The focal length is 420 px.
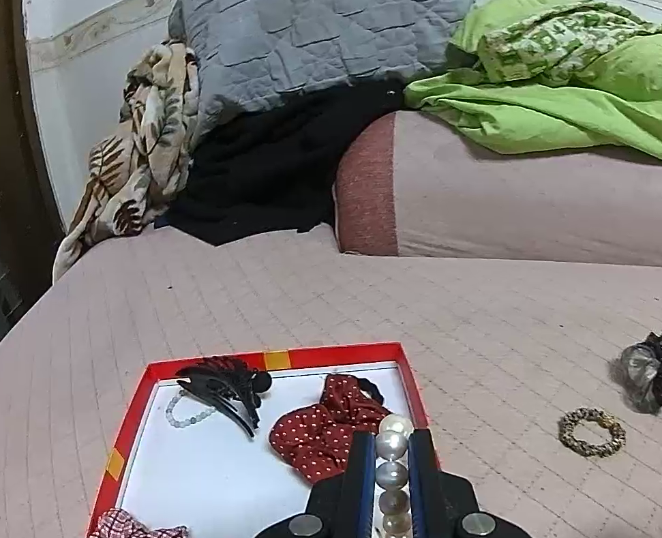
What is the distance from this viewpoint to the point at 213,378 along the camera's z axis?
0.36 metres

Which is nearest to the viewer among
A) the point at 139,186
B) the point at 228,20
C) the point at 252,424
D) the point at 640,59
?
the point at 252,424

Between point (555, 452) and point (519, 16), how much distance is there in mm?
637

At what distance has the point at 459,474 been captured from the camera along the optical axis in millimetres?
286

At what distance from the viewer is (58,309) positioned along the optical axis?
60.1cm

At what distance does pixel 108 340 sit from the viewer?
0.50 metres

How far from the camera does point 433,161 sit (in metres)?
0.63

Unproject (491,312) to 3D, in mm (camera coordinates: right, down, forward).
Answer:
(193, 50, 477)

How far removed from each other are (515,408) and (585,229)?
1.293ft

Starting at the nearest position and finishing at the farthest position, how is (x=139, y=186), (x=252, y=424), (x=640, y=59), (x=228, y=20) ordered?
(x=252, y=424) < (x=640, y=59) < (x=228, y=20) < (x=139, y=186)

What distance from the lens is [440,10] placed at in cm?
63.3

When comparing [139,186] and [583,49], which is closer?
[583,49]

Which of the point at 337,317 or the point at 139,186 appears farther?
the point at 139,186

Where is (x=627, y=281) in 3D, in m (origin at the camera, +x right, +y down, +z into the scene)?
(0.442, 0.004, 0.518)

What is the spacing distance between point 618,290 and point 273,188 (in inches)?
22.72

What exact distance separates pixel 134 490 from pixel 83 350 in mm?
271

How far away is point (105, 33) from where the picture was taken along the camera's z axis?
86.0cm

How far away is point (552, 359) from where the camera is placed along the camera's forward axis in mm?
390

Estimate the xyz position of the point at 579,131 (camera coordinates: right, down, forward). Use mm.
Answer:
(374, -232, 549)

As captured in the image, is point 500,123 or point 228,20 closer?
point 500,123

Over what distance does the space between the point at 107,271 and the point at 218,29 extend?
0.48 meters

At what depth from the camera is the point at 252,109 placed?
740 mm

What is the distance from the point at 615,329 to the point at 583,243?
218 millimetres
